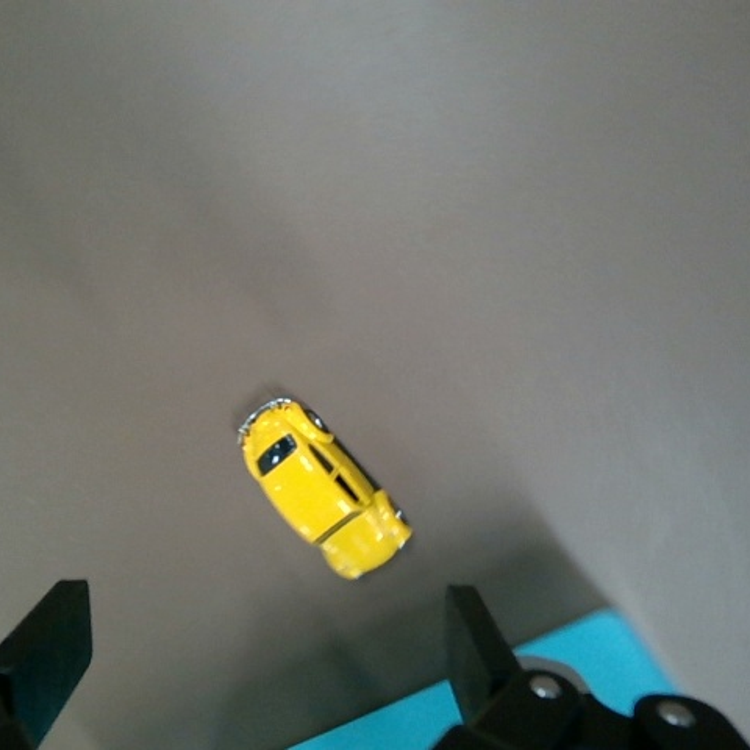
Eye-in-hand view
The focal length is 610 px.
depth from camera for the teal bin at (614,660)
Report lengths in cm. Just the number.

32.7

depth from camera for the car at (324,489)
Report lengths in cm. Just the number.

31.3

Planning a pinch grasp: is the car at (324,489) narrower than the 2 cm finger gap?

no

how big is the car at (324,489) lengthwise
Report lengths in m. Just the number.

0.110

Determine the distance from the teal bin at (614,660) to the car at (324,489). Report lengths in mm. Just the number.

186

